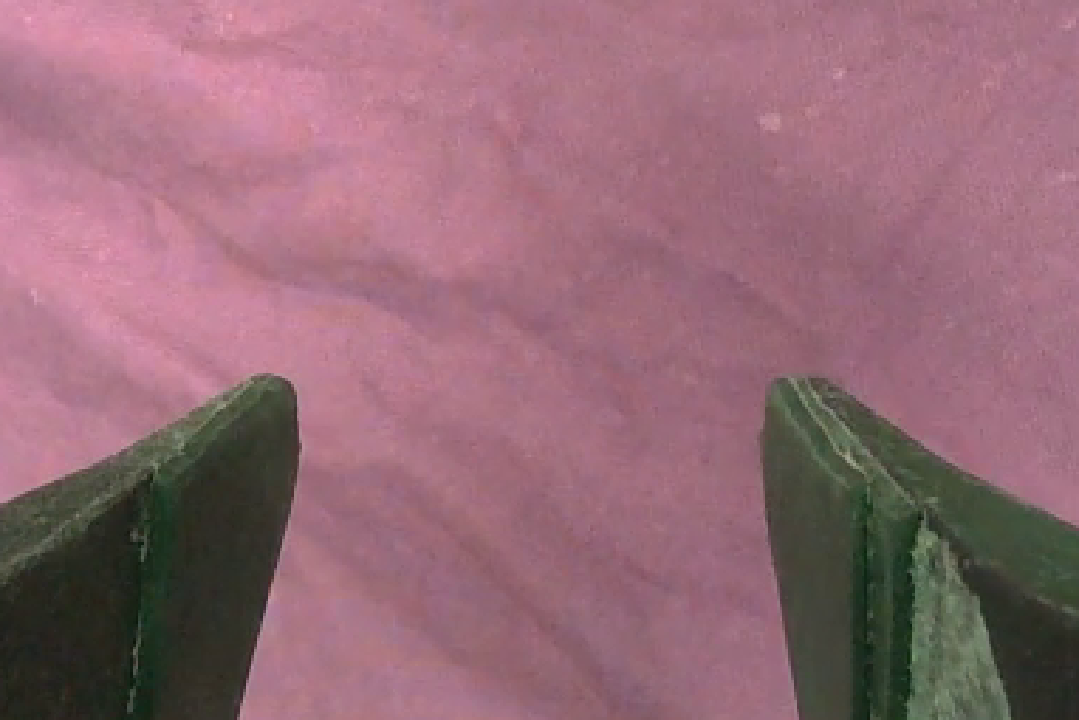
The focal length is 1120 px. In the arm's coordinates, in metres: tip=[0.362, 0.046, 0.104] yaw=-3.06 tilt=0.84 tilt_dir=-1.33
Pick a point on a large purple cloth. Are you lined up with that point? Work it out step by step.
Large purple cloth: pixel (523, 18)
Going straight down, the gripper lands at: (610, 329)
Error right in the picture ≈ -0.018 m
Error up in the picture ≈ 0.065 m
Picture right, in the arm's axes = (cos(yaw), sin(yaw)) = (cos(-3.06), sin(-3.06)) = (-0.997, -0.082)
Picture up, in the arm's axes = (-sin(yaw), cos(yaw)) = (0.082, -0.997)
Move = error right * picture right + error up * picture up = -0.018 * (-0.997, -0.082) + 0.065 * (0.082, -0.997) = (0.023, -0.063) m
Target = tip + move = (0.362, 0.046) + (0.023, -0.063) = (0.385, -0.017) m
Distance to move = sqrt(0.023^2 + (-0.063)^2) = 0.067 m
Lined up (within 0.02 m)? 0.067 >= 0.02, so no
